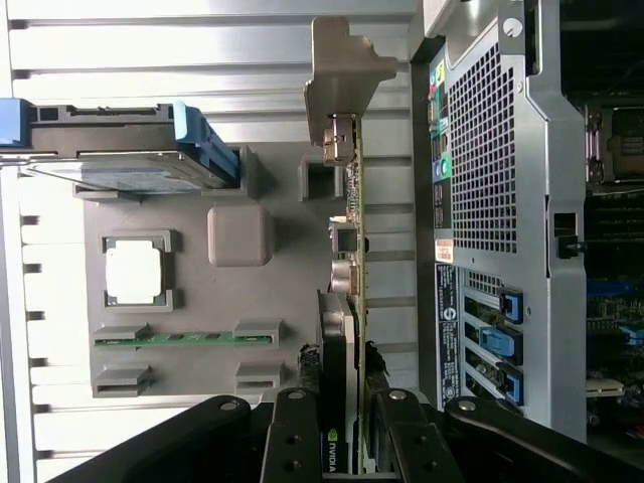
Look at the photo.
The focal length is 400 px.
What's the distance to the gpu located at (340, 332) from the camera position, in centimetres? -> 13.6 cm
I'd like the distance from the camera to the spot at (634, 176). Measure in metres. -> 0.319 m
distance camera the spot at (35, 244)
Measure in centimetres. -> 33.0 cm
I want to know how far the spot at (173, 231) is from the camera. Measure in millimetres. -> 323 mm
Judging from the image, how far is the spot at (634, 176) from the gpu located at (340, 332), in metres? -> 0.320 m
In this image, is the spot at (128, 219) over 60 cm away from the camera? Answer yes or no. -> no
